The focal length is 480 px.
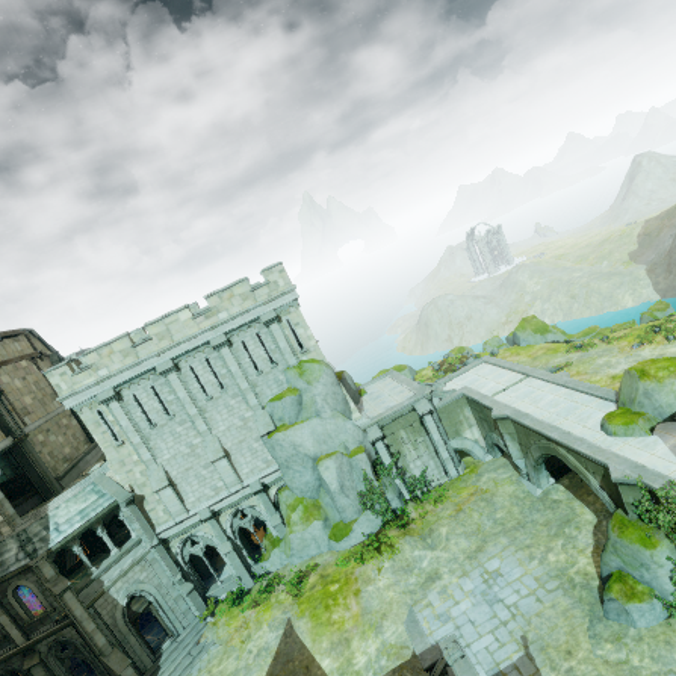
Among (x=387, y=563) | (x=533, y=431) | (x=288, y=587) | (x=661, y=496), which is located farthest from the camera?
(x=288, y=587)

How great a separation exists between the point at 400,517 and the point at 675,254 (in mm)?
58461

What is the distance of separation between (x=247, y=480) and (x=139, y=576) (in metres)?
7.61

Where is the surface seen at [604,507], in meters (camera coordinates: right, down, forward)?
(12.90, 8.24, 22.01)

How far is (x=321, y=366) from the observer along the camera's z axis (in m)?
28.7

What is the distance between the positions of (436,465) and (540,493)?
7.09m

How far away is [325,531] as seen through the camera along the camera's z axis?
27771mm

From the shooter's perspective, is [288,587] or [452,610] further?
[288,587]

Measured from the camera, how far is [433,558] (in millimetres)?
24367

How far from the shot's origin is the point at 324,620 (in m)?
23.2

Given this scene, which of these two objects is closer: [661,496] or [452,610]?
[661,496]

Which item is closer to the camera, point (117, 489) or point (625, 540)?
point (625, 540)

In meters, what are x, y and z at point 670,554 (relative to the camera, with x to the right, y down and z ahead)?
(11.37, 7.41, 15.26)

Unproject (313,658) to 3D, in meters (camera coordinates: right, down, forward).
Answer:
(-1.08, 15.01, 21.95)

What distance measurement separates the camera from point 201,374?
2841 cm

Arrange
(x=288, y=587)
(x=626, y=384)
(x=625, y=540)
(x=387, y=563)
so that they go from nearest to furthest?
(x=625, y=540), (x=626, y=384), (x=387, y=563), (x=288, y=587)

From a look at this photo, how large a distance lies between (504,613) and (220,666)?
15.2 metres

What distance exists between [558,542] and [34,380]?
34.0 meters

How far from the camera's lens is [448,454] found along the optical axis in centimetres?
3028

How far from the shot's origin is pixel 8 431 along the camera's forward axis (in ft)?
92.7

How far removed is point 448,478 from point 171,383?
1791cm

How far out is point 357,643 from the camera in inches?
851

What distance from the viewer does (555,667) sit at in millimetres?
16116
